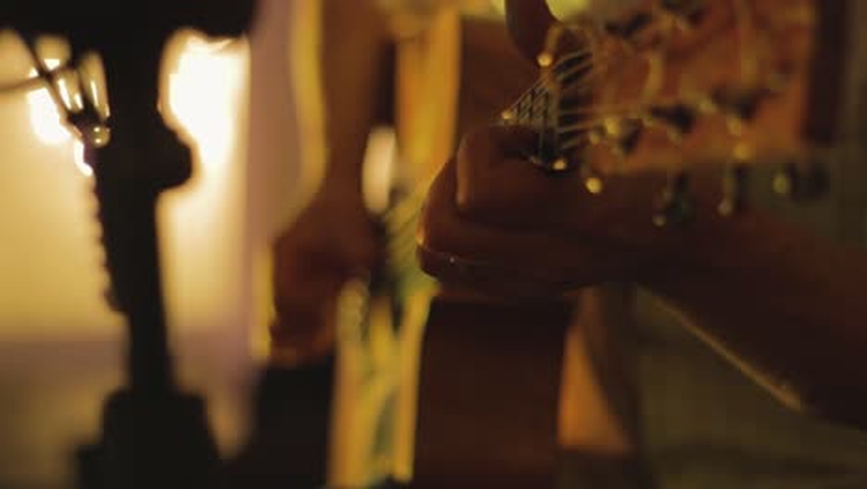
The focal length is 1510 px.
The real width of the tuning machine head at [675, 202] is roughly 0.6 inches.
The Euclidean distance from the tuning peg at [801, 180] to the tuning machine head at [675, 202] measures 3.0 inches.
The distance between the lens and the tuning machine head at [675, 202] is 25.7 inches.
